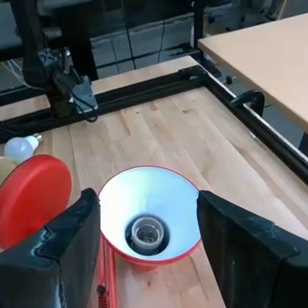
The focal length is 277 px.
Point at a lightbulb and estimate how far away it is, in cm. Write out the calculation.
Pixel: (23, 146)
Edges: (5, 152), (37, 147)
Span in pixels = √((37 − 5)² + (152 − 147)²) = 32 px
Actual span ≈ 6.8 cm
Distance = focal length × actual span ÷ span in pixels = 277 × 6.8 ÷ 32 = 58.9 cm
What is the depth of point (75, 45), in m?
0.940
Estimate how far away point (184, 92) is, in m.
0.710
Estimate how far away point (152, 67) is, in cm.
83.1
